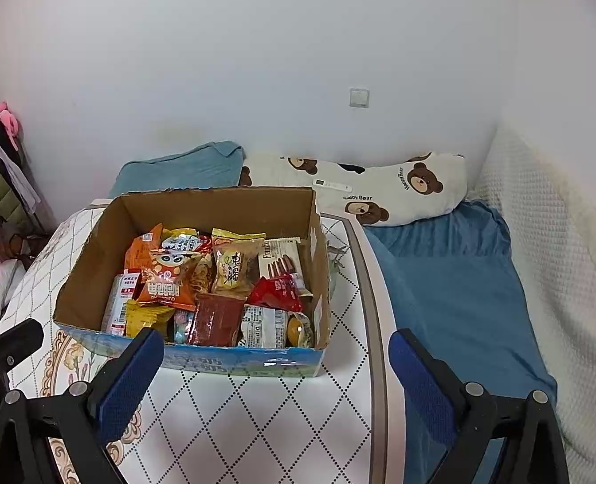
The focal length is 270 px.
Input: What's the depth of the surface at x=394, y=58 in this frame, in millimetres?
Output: The depth is 902 mm.
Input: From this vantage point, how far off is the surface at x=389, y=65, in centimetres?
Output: Roughly 93.1 cm from the viewpoint.
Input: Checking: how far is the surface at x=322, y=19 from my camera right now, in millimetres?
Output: Looks like 817 mm.
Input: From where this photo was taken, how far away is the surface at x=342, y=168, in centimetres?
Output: Its depth is about 119.4 cm.
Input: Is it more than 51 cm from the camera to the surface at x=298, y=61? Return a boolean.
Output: True
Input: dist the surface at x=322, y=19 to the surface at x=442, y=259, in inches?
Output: Approximately 41.0 in.
